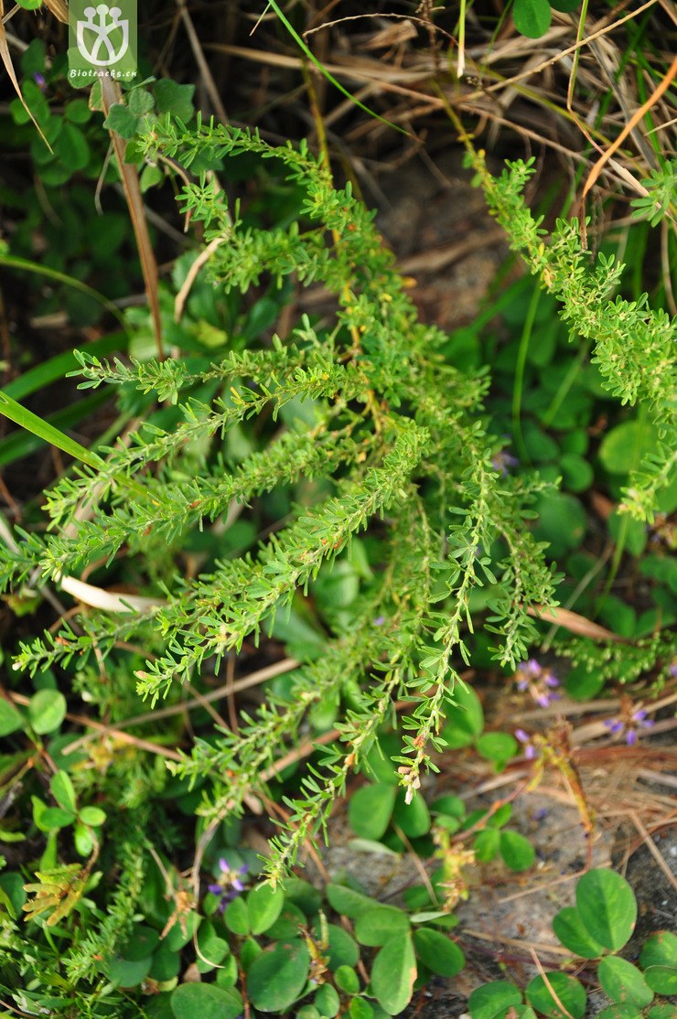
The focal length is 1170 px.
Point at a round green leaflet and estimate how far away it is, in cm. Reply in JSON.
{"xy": [607, 907], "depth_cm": 27.0}
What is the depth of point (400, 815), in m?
0.295
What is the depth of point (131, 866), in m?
0.281
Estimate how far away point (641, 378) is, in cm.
24.0
